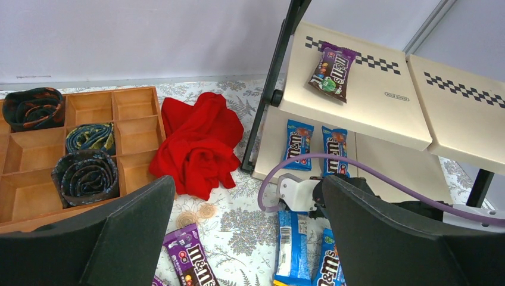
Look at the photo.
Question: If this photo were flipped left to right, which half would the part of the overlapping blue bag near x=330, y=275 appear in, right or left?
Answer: left

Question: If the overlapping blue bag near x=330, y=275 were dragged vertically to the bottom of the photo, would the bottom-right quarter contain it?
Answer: yes

